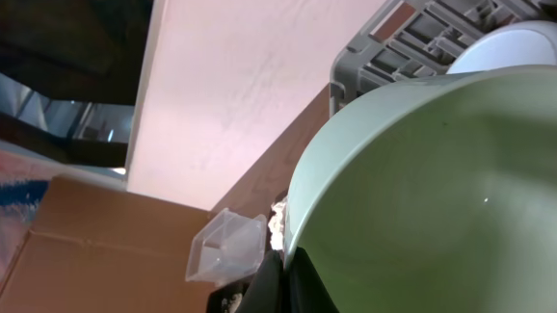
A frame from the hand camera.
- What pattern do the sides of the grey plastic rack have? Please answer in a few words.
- An open lattice of slots
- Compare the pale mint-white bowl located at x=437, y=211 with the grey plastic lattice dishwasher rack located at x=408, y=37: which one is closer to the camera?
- The pale mint-white bowl
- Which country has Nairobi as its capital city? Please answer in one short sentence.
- Nairobi is the capital city of Kenya.
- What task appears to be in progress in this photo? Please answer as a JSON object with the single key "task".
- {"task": "handling a bowl near a dish rack"}
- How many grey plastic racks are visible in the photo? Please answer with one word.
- One
